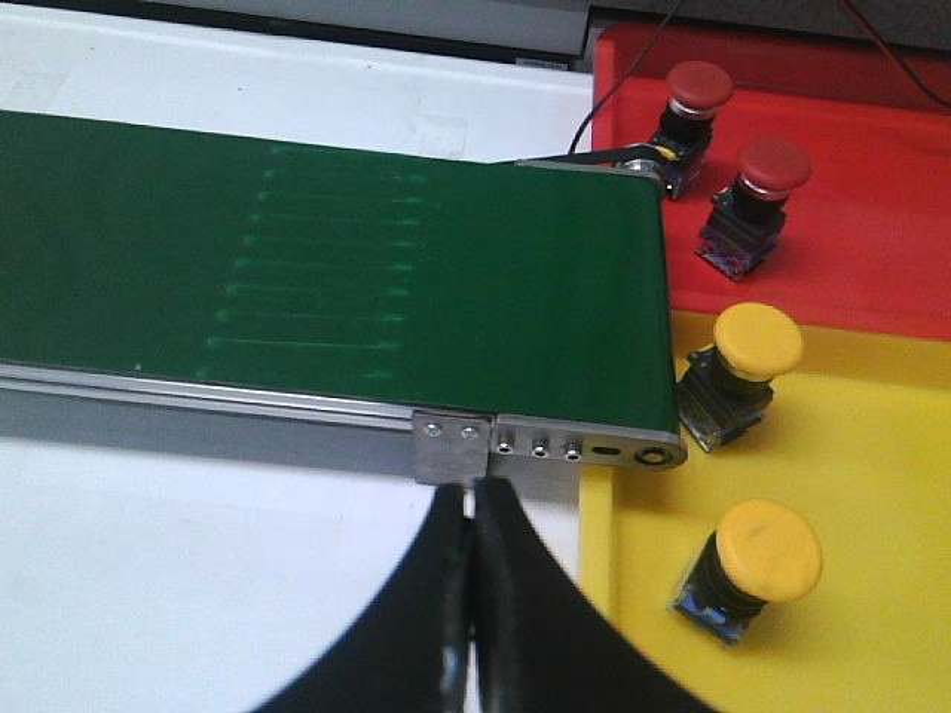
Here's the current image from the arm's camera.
### Does reaching the red button at pixel (702,85) with the camera take a longer move than reaching the yellow button at pixel (767,548)?
Yes

### If I tell someone to run a cable straight from the camera to one object, which needs less cable, the yellow button at pixel (767,548) or the red button at pixel (702,85)?
The yellow button

### If the image is revealed gradually from the bottom up, which of the yellow button at pixel (767,548) or the red button at pixel (702,85) appears first?
The yellow button

